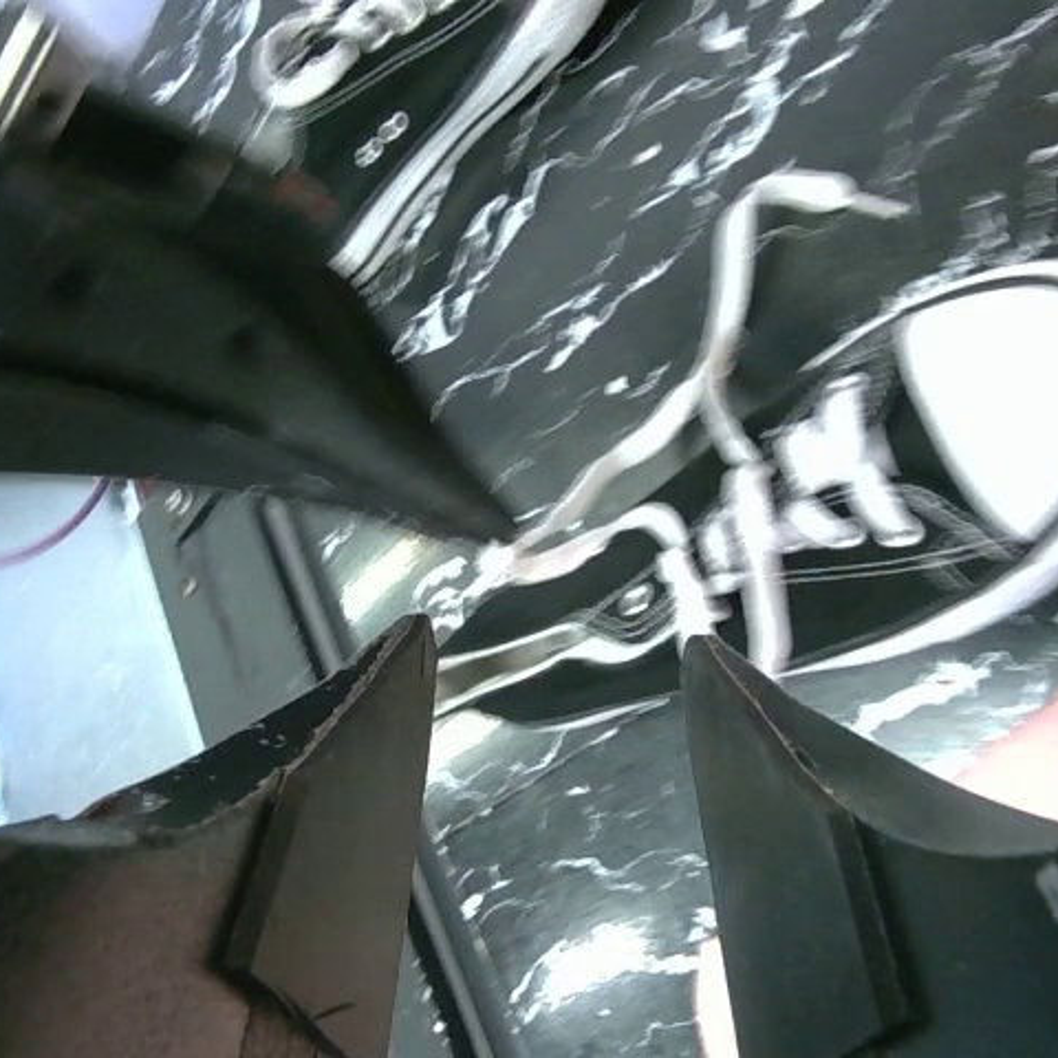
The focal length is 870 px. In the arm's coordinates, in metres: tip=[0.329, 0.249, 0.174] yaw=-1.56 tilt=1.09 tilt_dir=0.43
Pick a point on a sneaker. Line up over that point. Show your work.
Sneaker: at (970, 446)
Where the gripper would land: (834, 630)
Offset right in the image ~ 0.044 m
Offset up in the image ~ 0.049 m
Image right, in the arm's axes = (cos(yaw), sin(yaw)) = (cos(-1.56), sin(-1.56)) = (0.011, -1.000)
Image up, in the arm's axes = (-sin(yaw), cos(yaw)) = (1.000, 0.011)
Move = offset right * image right + offset up * image up = 0.044 * (0.011, -1.000) + 0.049 * (1.000, 0.011) = (0.049, -0.043) m
Target = tip + move = (0.329, 0.249) + (0.049, -0.043) = (0.378, 0.206) m
Distance to move = sqrt(0.049**2 + (-0.043)**2) = 0.065 m
Already lined up (within 0.02 m)? 0.065 >= 0.02, so no
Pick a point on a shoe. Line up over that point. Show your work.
Shoe: at (391, 87)
Where the gripper would land: (834, 630)
Offset right in the image ~ -0.173 m
Offset up in the image ~ 0.226 m
Image right, in the arm's axes = (cos(yaw), sin(yaw)) = (cos(-1.56), sin(-1.56)) = (0.011, -1.000)
Image up, in the arm's axes = (-sin(yaw), cos(yaw)) = (1.000, 0.011)
Move = offset right * image right + offset up * image up = -0.173 * (0.011, -1.000) + 0.226 * (1.000, 0.011) = (0.224, 0.175) m
Target = tip + move = (0.329, 0.249) + (0.224, 0.175) = (0.553, 0.424) m
Distance to move = sqrt(0.224**2 + 0.175**2) = 0.284 m
Already lined up (within 0.02 m)? 0.284 >= 0.02, so no
